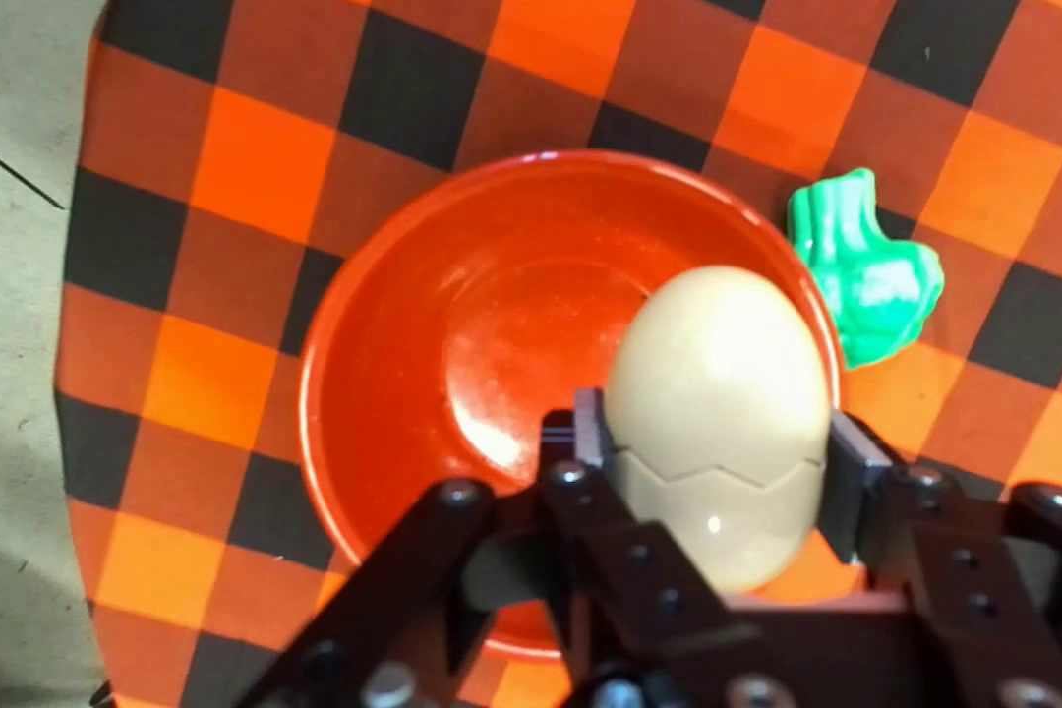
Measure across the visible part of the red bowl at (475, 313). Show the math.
Physical size: about 14.3 cm
Opposite edges: (299, 403), (787, 244)
Size in pixels = sqrt((787 - 299)^2 + (403 - 244)^2) = 513 px
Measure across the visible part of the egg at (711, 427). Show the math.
Physical size: about 4.3 cm
Opposite edges: (605, 415), (826, 440)
Size in pixels = sqrt((826 - 605)^2 + (440 - 415)^2) = 222 px
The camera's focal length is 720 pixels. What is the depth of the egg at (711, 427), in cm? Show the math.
Depth = focal length * physical size / size in pixels = 720 * 4.3 / 222 = 13.9 cm
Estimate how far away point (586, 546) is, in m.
0.101
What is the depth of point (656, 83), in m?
0.237
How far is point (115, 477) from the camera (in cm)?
26.4
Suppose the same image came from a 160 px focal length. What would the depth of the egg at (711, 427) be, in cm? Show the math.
Depth = focal length * physical size / size in pixels = 160 * 4.3 / 222 = 3.1 cm
